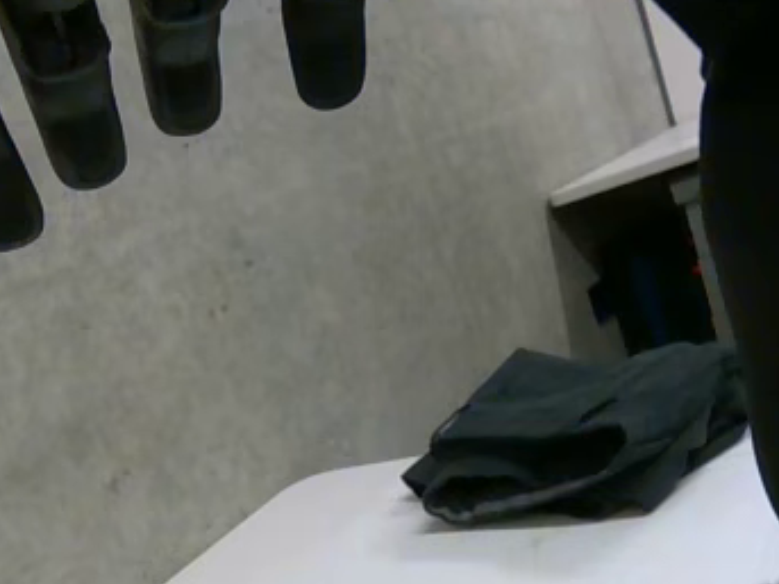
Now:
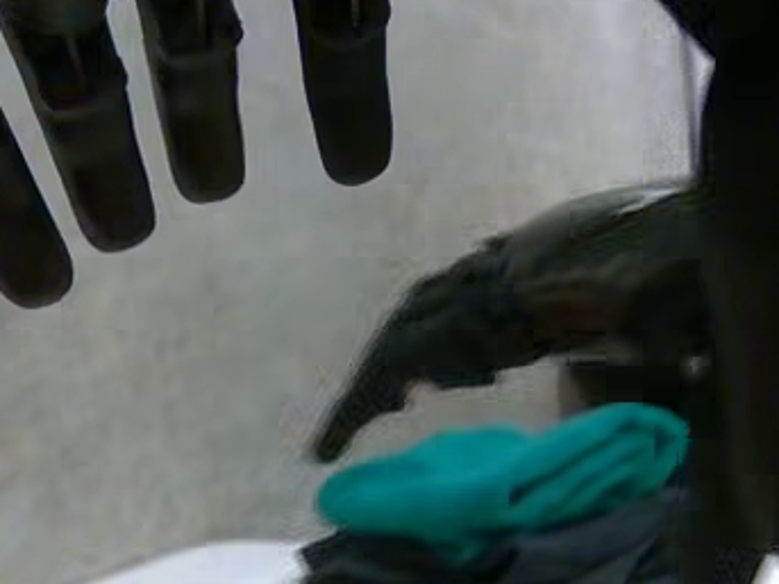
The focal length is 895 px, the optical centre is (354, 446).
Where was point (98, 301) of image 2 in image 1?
[148, 288]
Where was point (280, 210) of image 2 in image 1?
[275, 149]
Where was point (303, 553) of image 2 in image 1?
[408, 473]
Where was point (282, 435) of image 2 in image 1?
[331, 362]
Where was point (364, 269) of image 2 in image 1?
[360, 182]
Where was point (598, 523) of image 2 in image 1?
[676, 398]
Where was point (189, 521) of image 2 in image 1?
[276, 464]
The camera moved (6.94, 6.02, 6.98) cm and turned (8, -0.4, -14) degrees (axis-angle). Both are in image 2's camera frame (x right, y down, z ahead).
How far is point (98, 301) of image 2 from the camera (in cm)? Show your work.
Match in image 1: (148, 288)
Lens distortion: small
With the camera's turn undone = (148, 288) rotated by (-8, 0.4, 14) degrees = (187, 370)
Parallax in x = 187 - 98 = 89 px
Pixels from centre = 187 - 354 = -167 px
Depth = (focal length · move right - pixels from centre · move ahead) / parallax = (895 · 6.94 - (-167) · 6.98) / 89 = (6211.3 - (-1165.66)) / 89 = 7376.96 / 89 = 82.9 cm
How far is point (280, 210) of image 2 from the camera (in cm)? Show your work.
Match in image 1: (275, 149)
Lens distortion: small
With the camera's turn undone = (275, 149) rotated by (-8, 0.4, 14) degrees = (341, 272)
Parallax in y = 272 - 210 = 62 px
Pixels from centre = 272 - 446 = -174 px
Depth = (focal length · move down - pixels from centre · move ahead) / parallax = (895 · 6.02 - (-174) · 6.98) / 62 = (5387.9 - (-1214.52)) / 62 = 6602.42 / 62 = 106.5 cm
